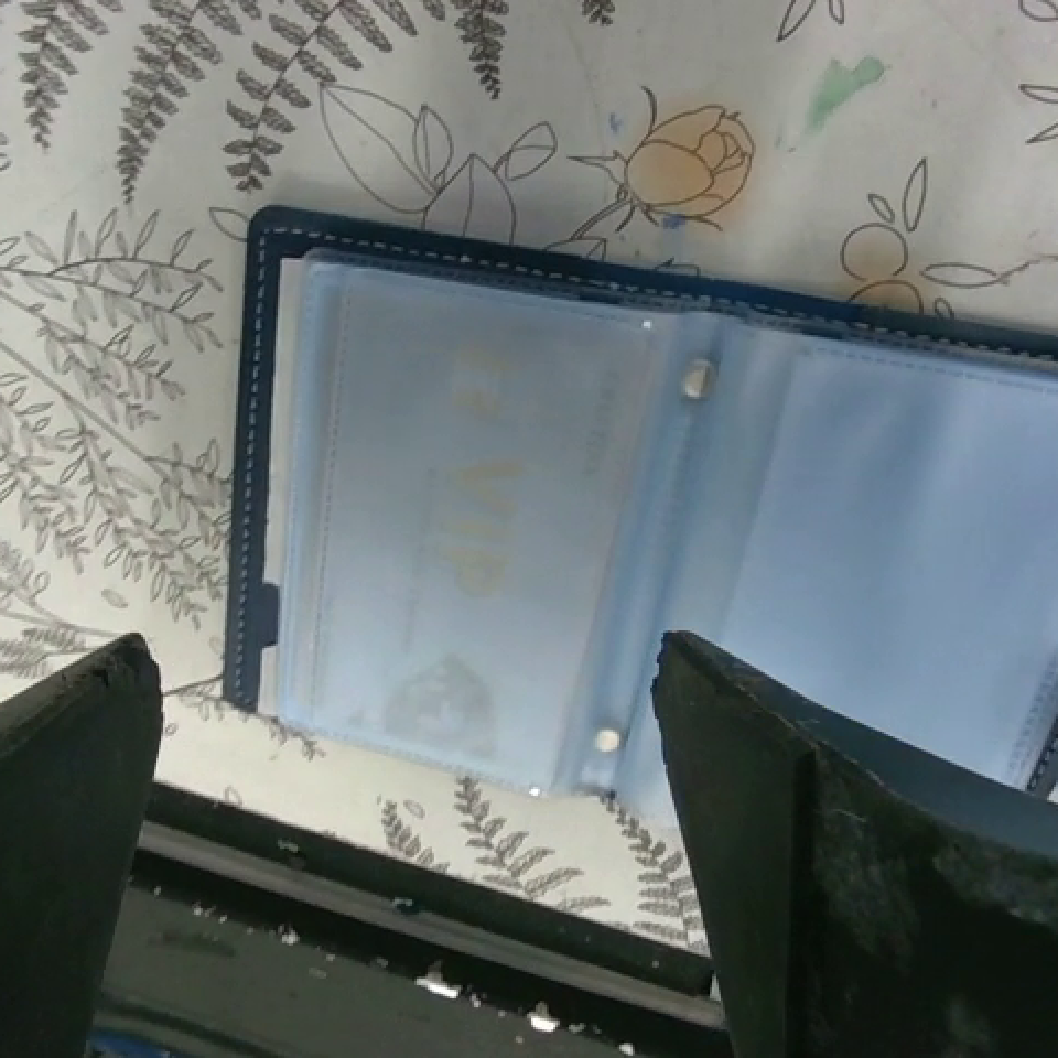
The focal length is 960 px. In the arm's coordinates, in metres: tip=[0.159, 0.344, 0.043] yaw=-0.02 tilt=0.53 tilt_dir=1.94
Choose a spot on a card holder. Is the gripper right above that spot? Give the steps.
Card holder: pixel (580, 452)
Spot straight below the gripper: (441, 584)
Error right in the image ≈ 0.023 m
Error up in the image ≈ 0.026 m
Image right, in the arm's axes = (cos(yaw), sin(yaw)) = (cos(-0.02), sin(-0.02)) = (1.000, -0.020)
Image up, in the arm's axes = (-sin(yaw), cos(yaw)) = (0.020, 1.000)
Move = error right × image right + error up × image up = 0.023 × (1.000, -0.020) + 0.026 × (0.020, 1.000) = (0.024, 0.026) m
Target = tip + move = (0.159, 0.344) + (0.024, 0.026) = (0.183, 0.370) m
Length of the move = √(0.024² + 0.026²) = 0.035 m
Lined up (within 0.02 m)? 0.035 ≥ 0.02, so no
